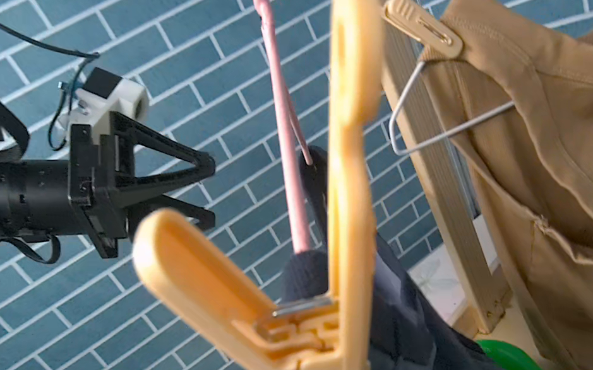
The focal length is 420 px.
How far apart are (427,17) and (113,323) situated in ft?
2.067

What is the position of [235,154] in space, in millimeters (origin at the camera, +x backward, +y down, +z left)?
(-744, -41, 96)

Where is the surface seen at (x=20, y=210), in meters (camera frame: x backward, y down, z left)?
(-0.342, 0.022, 0.204)

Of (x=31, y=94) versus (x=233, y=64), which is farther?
(x=233, y=64)

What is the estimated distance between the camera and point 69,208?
0.344m

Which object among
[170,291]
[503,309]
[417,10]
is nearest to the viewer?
[170,291]

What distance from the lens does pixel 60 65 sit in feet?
2.167

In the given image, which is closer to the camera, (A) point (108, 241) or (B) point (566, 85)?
(B) point (566, 85)

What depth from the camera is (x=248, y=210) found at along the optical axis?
0.756 m

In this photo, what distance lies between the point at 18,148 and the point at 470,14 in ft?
1.121

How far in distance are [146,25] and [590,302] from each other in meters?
0.665

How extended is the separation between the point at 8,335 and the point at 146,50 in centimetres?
44.2

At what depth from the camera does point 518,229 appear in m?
0.362

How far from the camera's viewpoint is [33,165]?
1.154 ft

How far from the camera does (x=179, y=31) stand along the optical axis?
708 mm

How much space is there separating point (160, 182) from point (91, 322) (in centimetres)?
44.2

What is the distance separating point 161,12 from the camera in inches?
27.48

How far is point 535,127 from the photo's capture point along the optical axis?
0.313 metres

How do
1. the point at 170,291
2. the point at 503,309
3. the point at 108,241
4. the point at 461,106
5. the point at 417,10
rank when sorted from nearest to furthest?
the point at 170,291
the point at 417,10
the point at 461,106
the point at 108,241
the point at 503,309

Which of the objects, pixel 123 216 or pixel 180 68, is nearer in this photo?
pixel 123 216

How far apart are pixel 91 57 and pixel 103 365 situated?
1.435ft

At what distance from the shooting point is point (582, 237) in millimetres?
339

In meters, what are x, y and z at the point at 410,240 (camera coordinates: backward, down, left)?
(-0.871, 0.111, -0.241)
